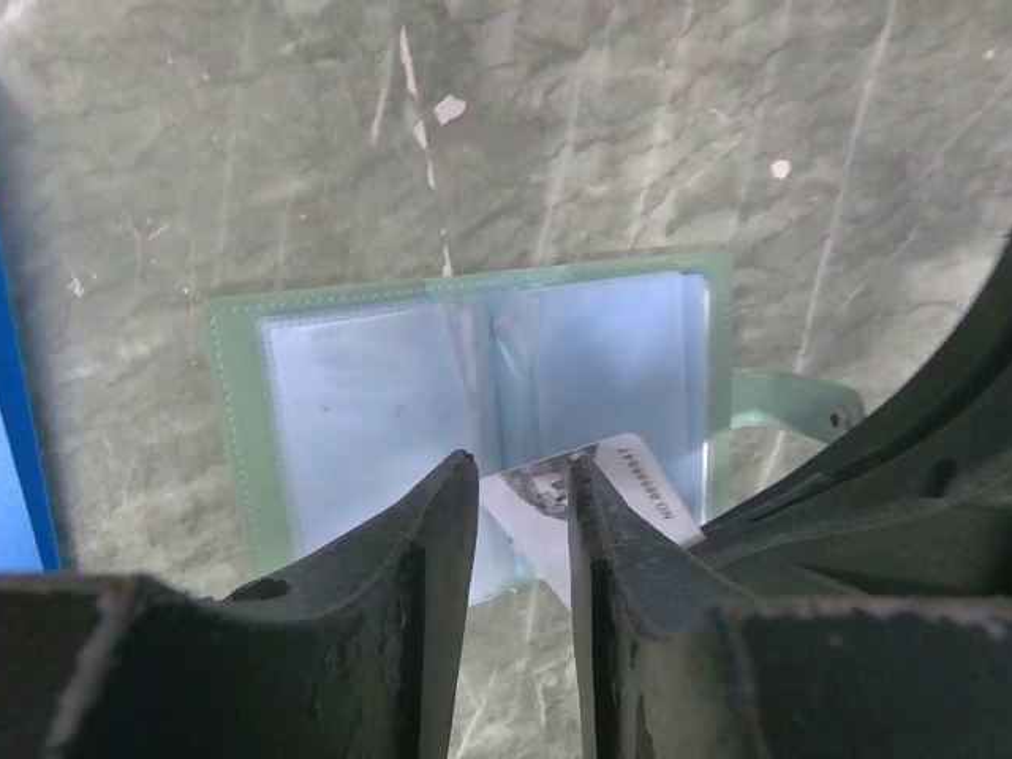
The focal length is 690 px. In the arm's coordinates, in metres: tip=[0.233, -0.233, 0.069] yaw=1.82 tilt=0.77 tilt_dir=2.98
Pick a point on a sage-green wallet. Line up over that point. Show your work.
Sage-green wallet: pixel (508, 364)
Spot straight below the gripper: (457, 403)
Error right in the picture ≈ 0.015 m
Error up in the picture ≈ 0.012 m
Picture right, in the arm's axes = (cos(yaw), sin(yaw)) = (cos(1.82), sin(1.82)) = (-0.247, 0.969)
Picture up, in the arm's axes = (-sin(yaw), cos(yaw)) = (-0.969, -0.247)
Move = error right × picture right + error up × picture up = 0.015 × (-0.247, 0.969) + 0.012 × (-0.969, -0.247) = (-0.015, 0.012) m
New position = tip + move = (0.233, -0.233) + (-0.015, 0.012) = (0.218, -0.221) m
Length of the move = √((-0.015)² + 0.012²) = 0.019 m
Already lined up (within 0.02 m)? 0.019 < 0.02, so yes
